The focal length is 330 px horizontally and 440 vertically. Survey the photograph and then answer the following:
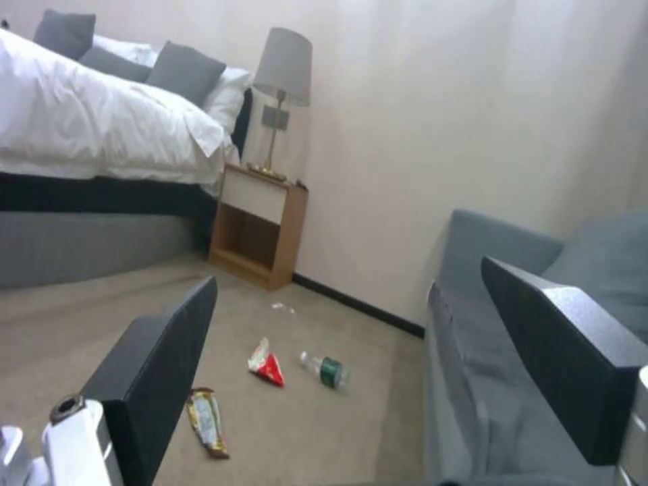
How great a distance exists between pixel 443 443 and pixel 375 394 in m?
0.638

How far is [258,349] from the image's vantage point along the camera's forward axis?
1089 millimetres

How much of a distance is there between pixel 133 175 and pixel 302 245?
1.009 metres

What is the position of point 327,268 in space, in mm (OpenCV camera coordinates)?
(16, 133, 2023)

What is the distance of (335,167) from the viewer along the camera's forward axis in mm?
1996

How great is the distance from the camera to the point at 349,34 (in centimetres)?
194.4

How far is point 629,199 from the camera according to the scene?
1607 mm

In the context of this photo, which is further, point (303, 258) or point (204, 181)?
point (303, 258)

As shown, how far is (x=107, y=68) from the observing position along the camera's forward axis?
1852 mm

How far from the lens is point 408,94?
186.9 cm

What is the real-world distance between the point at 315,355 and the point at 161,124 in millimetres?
952

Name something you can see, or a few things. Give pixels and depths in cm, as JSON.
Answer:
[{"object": "wrapper", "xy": [208, 422], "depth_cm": 74.7}]

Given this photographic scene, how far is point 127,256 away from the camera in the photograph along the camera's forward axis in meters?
1.380

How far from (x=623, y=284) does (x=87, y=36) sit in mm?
2754

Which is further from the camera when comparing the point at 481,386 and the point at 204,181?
the point at 204,181

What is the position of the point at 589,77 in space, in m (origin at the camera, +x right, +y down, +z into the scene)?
(1.313, -0.604, 1.628)

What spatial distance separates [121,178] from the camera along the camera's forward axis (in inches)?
49.79

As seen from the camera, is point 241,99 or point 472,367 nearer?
point 472,367
